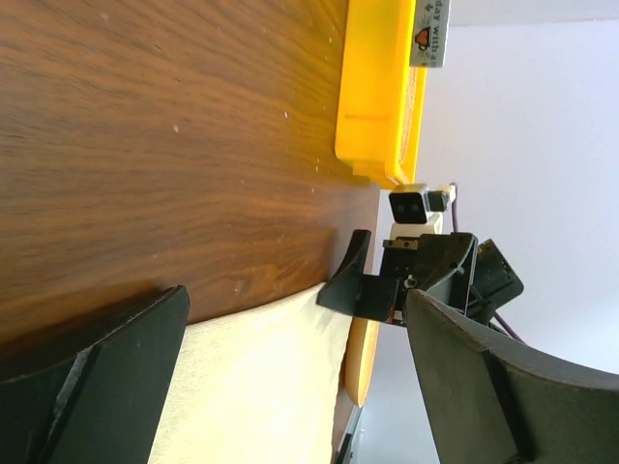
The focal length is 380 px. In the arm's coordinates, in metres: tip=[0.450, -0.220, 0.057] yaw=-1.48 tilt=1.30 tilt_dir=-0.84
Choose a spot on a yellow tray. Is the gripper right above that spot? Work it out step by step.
Yellow tray: pixel (379, 77)
Where the gripper would land: (191, 282)
Error right in the picture ≈ 0.226 m
Error up in the picture ≈ 0.118 m
Picture right, in the arm's axes = (cos(yaw), sin(yaw)) = (cos(-1.48), sin(-1.48)) = (0.091, -0.996)
Picture up, in the arm's axes = (-sin(yaw), cos(yaw)) = (0.996, 0.091)
Move = error right × picture right + error up × picture up = 0.226 × (0.091, -0.996) + 0.118 × (0.996, 0.091) = (0.138, -0.214) m
New position = tip + move = (0.450, -0.220) + (0.138, -0.214) = (0.588, -0.434) m
Distance to move = √(0.138² + (-0.214)²) = 0.255 m
Lined up (within 0.02 m)? 0.255 ≥ 0.02, so no
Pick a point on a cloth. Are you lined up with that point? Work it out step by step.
Cloth: pixel (252, 393)
Where the gripper would land: (191, 282)
Error right in the picture ≈ 0.056 m
Error up in the picture ≈ -0.094 m
Picture right, in the arm's axes = (cos(yaw), sin(yaw)) = (cos(-1.48), sin(-1.48)) = (0.091, -0.996)
Picture up, in the arm's axes = (-sin(yaw), cos(yaw)) = (0.996, 0.091)
Move = error right × picture right + error up × picture up = 0.056 × (0.091, -0.996) + (-0.094) × (0.996, 0.091) = (-0.089, -0.064) m
New position = tip + move = (0.450, -0.220) + (-0.089, -0.064) = (0.361, -0.284) m
Distance to move = √((-0.089)² + (-0.064)²) = 0.110 m
Lined up (within 0.02 m)? 0.110 ≥ 0.02, so no
